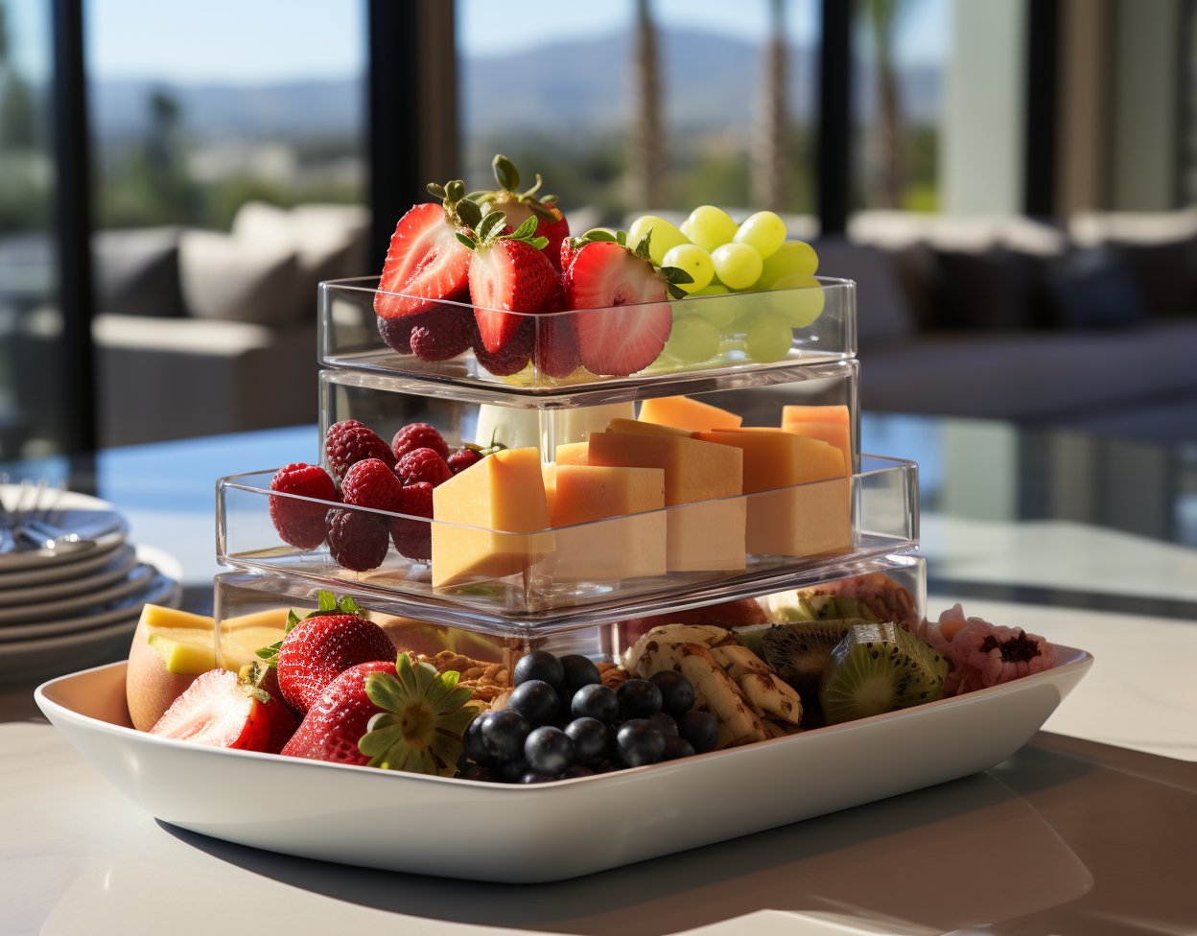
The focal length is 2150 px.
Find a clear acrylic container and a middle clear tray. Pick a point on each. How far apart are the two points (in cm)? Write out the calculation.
Clear acrylic container: at (574, 626), depth ≈ 70.3 cm
Middle clear tray: at (585, 550), depth ≈ 71.2 cm
Difference in the image plane ≈ 2.5 cm
Depth difference = 71.2 − 70.3 = 0.9 cm
Straight-line distance = √(difference in the image plane² + depth difference²) = √(2.5² + 0.9²) = 2.7 cm
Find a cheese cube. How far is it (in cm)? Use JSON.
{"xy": [792, 493], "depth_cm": 76.1}
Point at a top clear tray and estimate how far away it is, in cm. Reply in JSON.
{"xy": [681, 362], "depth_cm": 75.8}
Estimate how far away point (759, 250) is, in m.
0.805
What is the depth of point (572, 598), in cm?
71.3
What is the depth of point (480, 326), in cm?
73.0
